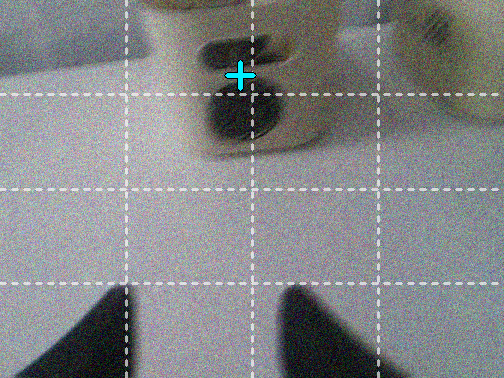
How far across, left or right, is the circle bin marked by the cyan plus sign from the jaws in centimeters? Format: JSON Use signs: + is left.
{"left_cm": -3.0}
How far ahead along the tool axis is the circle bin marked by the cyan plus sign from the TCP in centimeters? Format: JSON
{"answer_cm": 29.5}
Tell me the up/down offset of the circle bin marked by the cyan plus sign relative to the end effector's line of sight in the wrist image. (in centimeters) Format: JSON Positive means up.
{"up_cm": 3.0}
